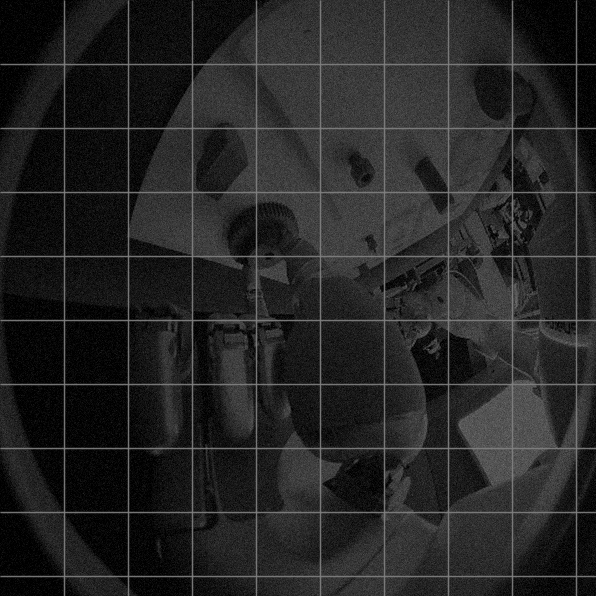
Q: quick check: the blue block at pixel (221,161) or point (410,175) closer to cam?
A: The blue block at pixel (221,161).
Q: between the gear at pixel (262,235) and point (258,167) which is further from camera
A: The gear at pixel (262,235).
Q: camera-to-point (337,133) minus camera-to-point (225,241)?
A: About -6.3 cm.
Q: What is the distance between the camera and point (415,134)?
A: About 7.2 cm.
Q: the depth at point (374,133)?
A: About 7.1 cm.
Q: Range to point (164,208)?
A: About 8.0 cm.
